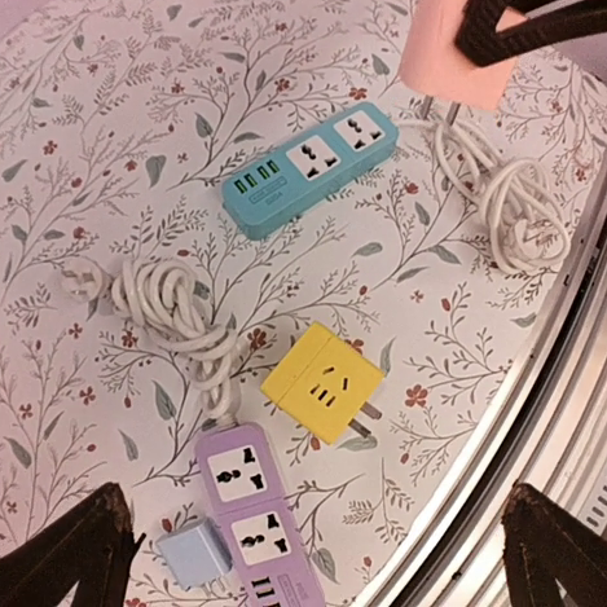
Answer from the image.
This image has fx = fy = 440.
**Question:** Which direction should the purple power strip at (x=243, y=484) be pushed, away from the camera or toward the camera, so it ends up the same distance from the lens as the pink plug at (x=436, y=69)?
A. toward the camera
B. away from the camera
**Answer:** A.

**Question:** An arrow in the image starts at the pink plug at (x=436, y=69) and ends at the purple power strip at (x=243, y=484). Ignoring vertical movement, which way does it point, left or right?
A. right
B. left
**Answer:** B.

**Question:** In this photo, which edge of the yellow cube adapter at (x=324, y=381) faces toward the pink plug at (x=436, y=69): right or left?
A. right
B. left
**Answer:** A.

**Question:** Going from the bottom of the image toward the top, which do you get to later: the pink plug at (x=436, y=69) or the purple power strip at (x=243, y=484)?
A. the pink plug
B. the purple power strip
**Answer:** A.

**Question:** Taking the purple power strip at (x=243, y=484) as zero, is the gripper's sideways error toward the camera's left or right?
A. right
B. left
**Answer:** A.

